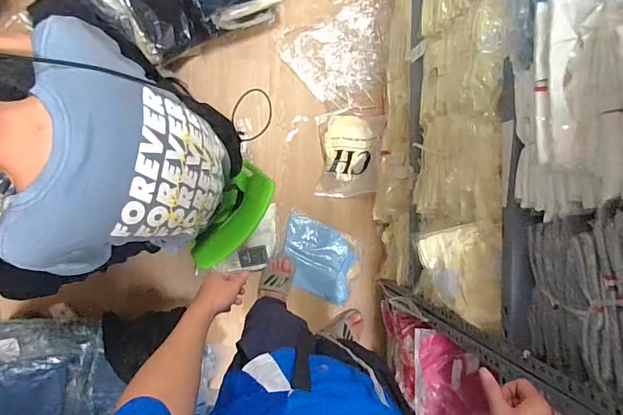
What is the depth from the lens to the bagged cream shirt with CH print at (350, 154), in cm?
141.1
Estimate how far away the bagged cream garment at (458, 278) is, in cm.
82.8
